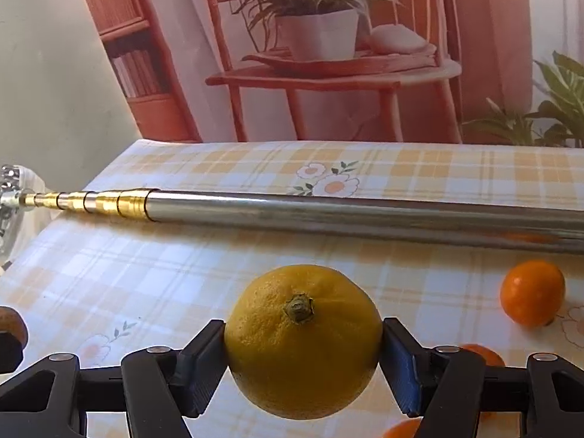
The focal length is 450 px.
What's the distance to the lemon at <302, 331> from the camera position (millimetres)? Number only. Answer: 118
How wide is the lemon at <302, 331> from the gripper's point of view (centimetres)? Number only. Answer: 4.5
